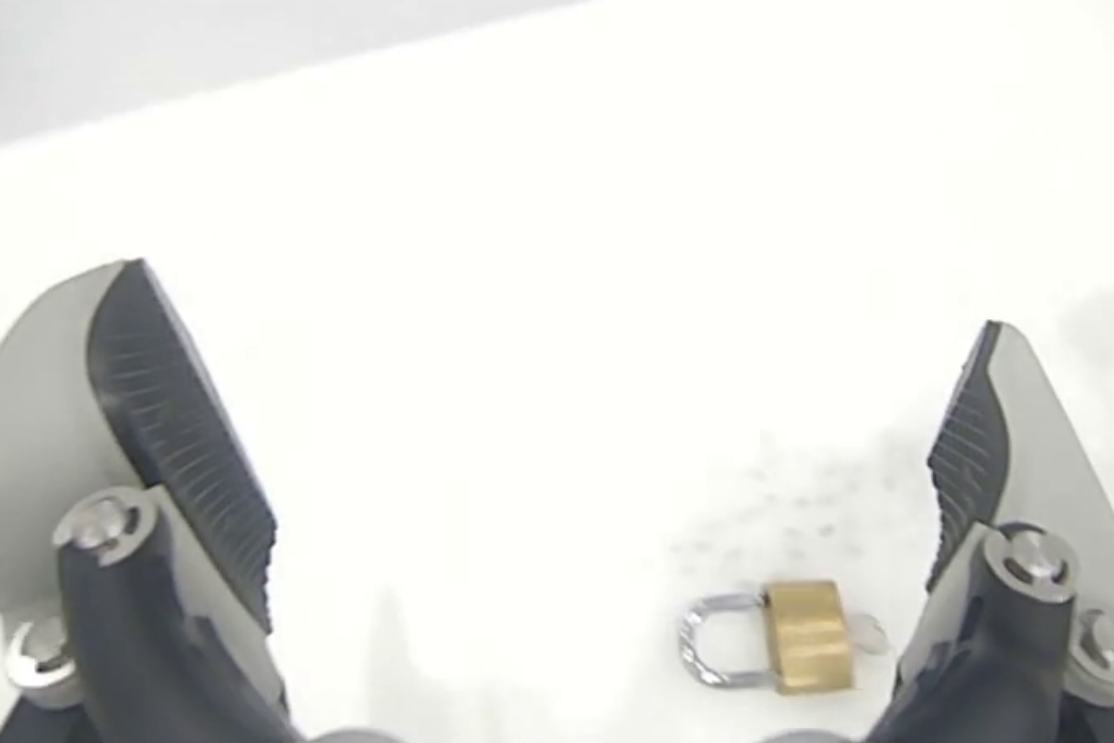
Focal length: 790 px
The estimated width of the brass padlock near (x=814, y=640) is 4.4 centimetres.
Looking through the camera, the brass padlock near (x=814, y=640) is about 33.2 centimetres away.
